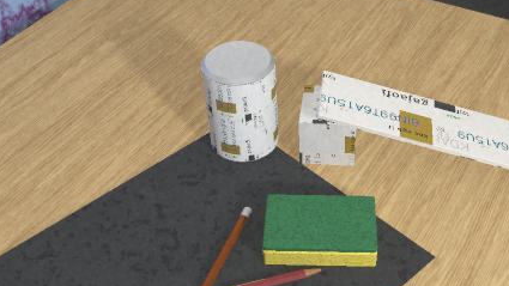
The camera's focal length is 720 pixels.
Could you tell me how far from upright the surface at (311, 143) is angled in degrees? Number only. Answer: 0
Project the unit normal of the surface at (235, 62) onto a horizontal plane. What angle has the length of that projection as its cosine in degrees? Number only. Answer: 90
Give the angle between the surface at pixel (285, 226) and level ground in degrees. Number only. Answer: 0
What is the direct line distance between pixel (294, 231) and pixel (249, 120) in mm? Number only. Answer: 133
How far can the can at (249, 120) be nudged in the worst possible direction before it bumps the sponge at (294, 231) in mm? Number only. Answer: 74
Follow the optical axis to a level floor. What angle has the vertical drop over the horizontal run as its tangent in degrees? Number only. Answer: 41
